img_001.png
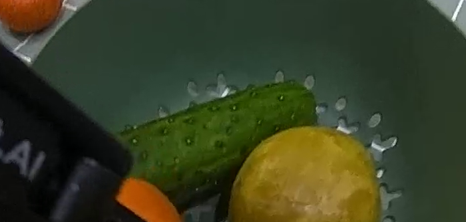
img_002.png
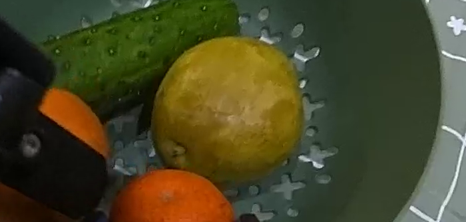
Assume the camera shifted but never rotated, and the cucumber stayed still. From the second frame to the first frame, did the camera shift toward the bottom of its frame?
no
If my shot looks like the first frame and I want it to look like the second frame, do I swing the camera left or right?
right
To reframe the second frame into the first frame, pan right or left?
left
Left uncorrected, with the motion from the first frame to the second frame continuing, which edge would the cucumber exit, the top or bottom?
top
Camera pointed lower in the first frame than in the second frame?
no
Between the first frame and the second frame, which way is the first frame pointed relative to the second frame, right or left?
left
